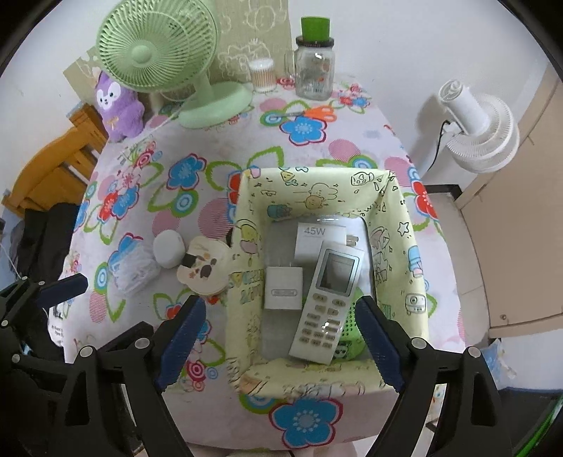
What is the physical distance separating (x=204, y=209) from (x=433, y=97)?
2.545 feet

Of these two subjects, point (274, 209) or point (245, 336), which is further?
point (274, 209)

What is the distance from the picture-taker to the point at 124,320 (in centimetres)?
25.1

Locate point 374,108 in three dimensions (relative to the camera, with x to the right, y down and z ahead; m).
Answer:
(0.202, -0.282, 0.368)

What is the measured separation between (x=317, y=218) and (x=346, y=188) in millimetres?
66

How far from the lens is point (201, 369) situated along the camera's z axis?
0.731 ft

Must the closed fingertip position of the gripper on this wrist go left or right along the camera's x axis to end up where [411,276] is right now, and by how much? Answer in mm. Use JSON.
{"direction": "right", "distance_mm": 109}

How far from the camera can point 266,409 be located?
20.0 centimetres

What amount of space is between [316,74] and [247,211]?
0.334 m

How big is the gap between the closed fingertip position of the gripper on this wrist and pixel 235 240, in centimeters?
6.9

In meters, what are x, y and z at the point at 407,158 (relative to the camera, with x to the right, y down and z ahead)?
(0.226, -0.145, 0.313)

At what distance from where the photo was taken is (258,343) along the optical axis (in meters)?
0.210

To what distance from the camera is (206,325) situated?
244 millimetres

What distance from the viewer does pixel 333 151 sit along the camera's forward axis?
1.062 ft

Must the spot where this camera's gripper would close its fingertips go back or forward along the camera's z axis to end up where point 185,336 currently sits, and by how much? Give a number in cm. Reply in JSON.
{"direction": "back", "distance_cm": 4.6}

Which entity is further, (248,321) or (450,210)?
(450,210)

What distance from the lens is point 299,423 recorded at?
0.622ft

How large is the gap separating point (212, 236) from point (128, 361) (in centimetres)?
24.1

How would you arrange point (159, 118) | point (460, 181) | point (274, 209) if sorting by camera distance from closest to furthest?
point (274, 209) < point (159, 118) < point (460, 181)

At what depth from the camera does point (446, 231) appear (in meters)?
0.987

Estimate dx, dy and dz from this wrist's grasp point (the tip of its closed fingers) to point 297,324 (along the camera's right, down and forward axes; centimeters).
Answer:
(1.8, 5.7, 9.9)

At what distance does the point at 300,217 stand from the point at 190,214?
0.536ft

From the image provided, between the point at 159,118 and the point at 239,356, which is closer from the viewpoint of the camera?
the point at 239,356

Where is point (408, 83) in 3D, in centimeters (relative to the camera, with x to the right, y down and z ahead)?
(38.9, -47.5, 43.6)

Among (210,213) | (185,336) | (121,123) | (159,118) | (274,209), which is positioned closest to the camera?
(185,336)

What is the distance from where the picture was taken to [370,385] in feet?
0.408

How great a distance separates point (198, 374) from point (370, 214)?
290 mm
